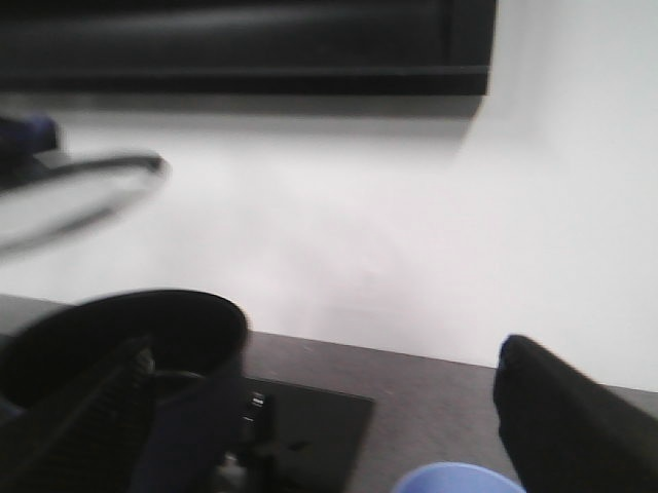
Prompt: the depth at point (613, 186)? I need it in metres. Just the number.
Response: 0.49

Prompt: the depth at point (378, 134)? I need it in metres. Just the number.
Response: 0.52

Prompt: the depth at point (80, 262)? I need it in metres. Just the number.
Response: 0.68

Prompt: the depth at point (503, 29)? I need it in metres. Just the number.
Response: 0.46

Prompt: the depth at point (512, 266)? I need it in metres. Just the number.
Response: 0.53

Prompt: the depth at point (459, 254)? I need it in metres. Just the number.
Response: 0.54

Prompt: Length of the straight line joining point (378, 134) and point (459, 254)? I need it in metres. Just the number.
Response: 0.15

